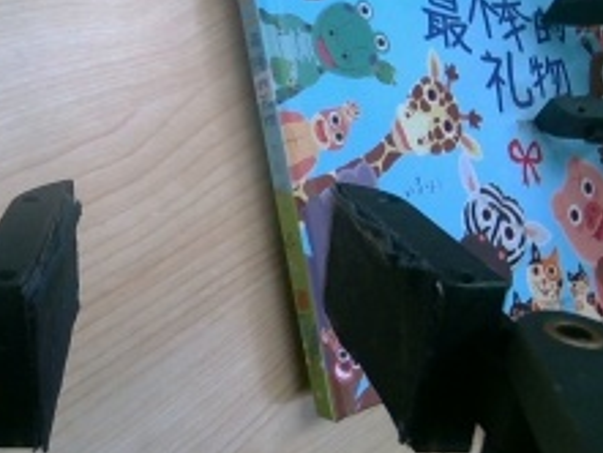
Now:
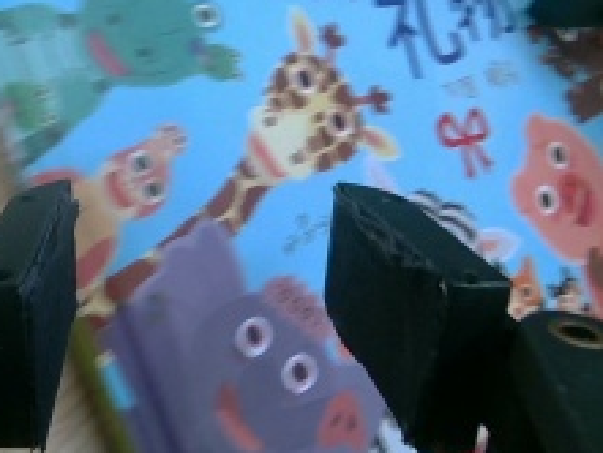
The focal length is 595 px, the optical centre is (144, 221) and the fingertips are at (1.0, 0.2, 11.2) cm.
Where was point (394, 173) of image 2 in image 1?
[476, 168]
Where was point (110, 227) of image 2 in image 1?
[313, 151]
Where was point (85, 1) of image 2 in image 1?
[318, 19]
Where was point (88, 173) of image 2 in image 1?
[308, 117]
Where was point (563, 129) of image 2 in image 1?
[594, 172]
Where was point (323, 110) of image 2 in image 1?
[439, 116]
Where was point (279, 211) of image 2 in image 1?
[406, 171]
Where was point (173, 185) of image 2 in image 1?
[350, 137]
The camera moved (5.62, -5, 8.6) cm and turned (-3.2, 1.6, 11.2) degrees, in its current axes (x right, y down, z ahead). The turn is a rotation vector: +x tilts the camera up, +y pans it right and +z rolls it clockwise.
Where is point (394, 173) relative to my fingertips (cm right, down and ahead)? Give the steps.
Same point in image 1: (476, 168)
Lens distortion: small
With the camera's turn undone = (476, 168) rotated by (3.2, -1.6, -11.2) degrees = (438, 74)
Disparity in y = 74 - 173 = -99 px
Pixels from centre = 74 - 221 = -147 px
Depth = (focal length * move down - pixels from centre * move ahead) / disparity = (595 * (-5) - (-147) * 8.6) / (-99) = (-2975 - (-1264.2)) / (-99) = -1710.8 / (-99) = 17.3 cm
Right of the camera = (x - centre x) * depth / focal length = (394 - 144) * 17.3 / 595 = 7.3 cm
Down from the camera = (y - centre y) * depth / focal length = (173 - 221) * 17.3 / 595 = -1.4 cm
From the fingertips = (right, down, depth) - fingertips = (7.3, -1.4, 17.3) - (1.0, 0.2, 11.2) = (6.3, -1.6, 6.1) cm
Would closing now pinch that exact spot? no
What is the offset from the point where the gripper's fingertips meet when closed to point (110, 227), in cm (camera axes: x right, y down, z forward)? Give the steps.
Same point in image 1: (313, 151)
Lens distortion: small
With the camera's turn undone = (313, 151) rotated by (3.2, -1.6, -11.2) degrees = (277, 88)
Disparity in x = 277 - 110 = 167 px
Pixels from centre = 277 - 144 = 133 px
Depth = (focal length * move right - pixels from centre * move ahead) / disparity = (595 * 5.62 - 133 * 8.6) / 167 = (3343.9 - 1143.8) / 167 = 2200.1 / 167 = 13.2 cm
Right of the camera = (x - centre x) * depth / focal length = (110 - 144) * 13.2 / 595 = -0.8 cm
Down from the camera = (y - centre y) * depth / focal length = (227 - 221) * 13.2 / 595 = 0.1 cm
From the fingertips = (right, down, depth) - fingertips = (-0.8, 0.1, 13.2) - (1.0, 0.2, 11.2) = (-1.8, -0.1, 2.0) cm
Would closing now pinch that exact spot? no
